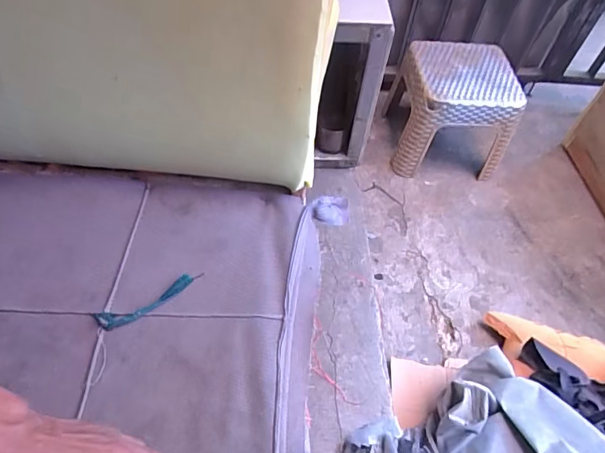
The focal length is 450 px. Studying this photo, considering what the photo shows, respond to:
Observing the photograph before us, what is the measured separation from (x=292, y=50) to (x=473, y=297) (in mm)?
817

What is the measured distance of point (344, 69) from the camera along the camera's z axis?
931 mm

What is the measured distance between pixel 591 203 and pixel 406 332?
0.73m

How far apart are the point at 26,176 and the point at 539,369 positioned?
1.02 metres

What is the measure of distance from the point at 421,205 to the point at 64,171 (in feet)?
2.94

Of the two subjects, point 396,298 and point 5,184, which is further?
point 396,298

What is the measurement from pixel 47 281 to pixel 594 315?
117.2 cm

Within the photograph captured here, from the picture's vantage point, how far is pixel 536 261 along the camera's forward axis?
1184 mm

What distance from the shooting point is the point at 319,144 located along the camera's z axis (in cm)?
110.0

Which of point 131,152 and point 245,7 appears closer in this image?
point 245,7

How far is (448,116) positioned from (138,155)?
0.79 meters

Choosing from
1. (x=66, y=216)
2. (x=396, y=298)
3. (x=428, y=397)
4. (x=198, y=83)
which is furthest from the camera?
(x=396, y=298)

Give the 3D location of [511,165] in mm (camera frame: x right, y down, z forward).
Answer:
(613, -181, 1346)

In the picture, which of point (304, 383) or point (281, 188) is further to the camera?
point (281, 188)

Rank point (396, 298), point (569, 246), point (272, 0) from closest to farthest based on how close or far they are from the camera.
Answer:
point (272, 0) < point (396, 298) < point (569, 246)

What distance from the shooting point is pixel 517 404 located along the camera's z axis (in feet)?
2.66

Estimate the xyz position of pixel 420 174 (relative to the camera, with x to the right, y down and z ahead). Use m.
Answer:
(0.337, -0.149, 1.315)

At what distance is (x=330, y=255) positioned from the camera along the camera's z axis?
3.302ft

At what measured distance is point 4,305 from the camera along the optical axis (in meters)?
0.58

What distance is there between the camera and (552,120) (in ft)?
4.91

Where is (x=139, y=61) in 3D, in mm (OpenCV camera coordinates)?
(-204, -207, 563)

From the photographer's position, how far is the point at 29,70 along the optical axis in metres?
0.56

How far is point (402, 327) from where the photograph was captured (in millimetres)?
1064
